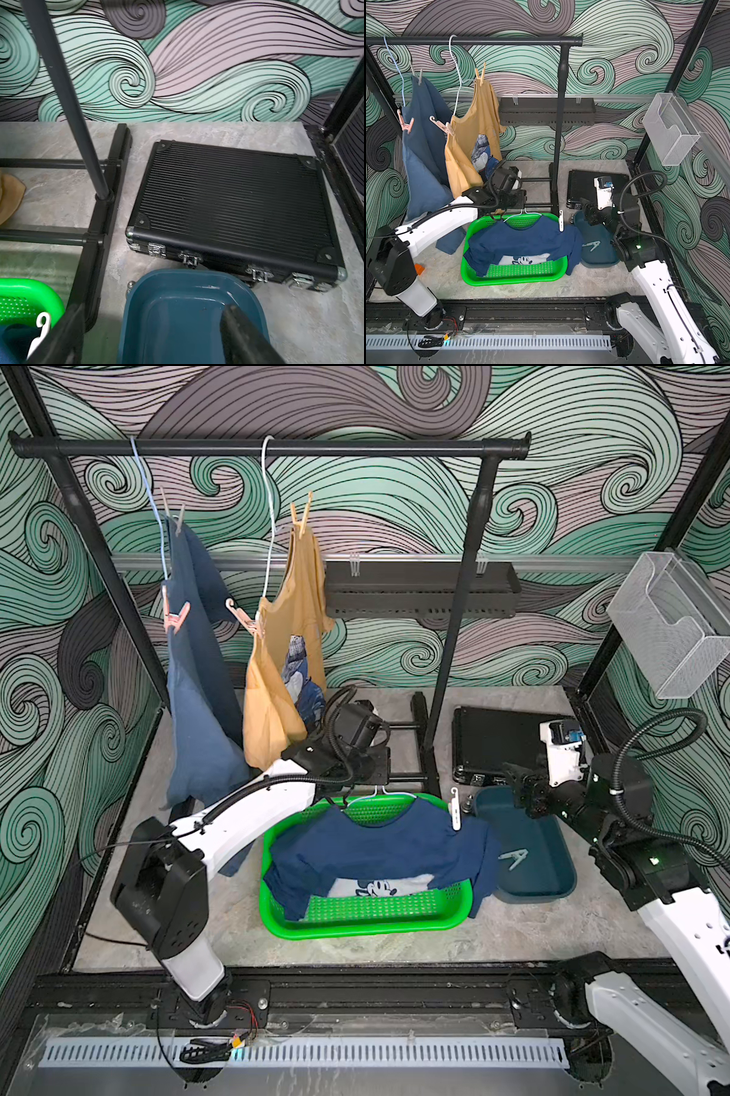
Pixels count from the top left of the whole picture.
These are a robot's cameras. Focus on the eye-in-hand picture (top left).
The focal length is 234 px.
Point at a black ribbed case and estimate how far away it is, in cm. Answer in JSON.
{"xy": [234, 208], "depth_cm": 35.8}
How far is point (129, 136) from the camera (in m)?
0.54
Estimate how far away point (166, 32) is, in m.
0.47
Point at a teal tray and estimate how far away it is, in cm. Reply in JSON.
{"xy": [168, 337], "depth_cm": 31.4}
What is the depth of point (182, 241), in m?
0.33
